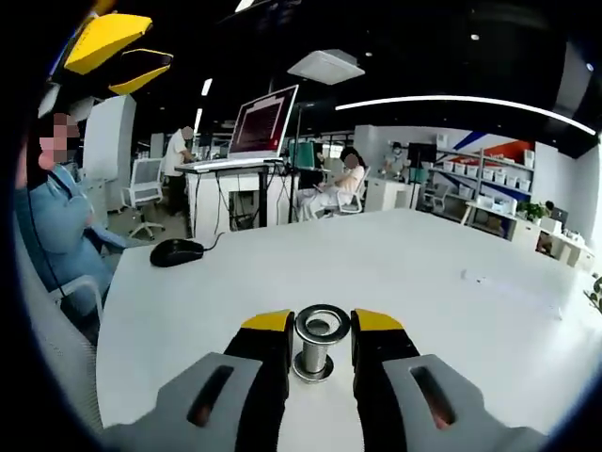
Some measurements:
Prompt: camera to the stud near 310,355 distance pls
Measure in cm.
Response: 11.9 centimetres

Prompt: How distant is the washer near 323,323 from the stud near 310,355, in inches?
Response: 1.1 inches

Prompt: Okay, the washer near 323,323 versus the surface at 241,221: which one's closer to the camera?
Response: The washer near 323,323

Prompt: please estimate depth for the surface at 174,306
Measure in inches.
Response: 7.3 inches

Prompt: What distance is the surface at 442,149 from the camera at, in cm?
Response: 438.9 centimetres

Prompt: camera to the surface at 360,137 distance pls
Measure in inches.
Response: 248.7 inches

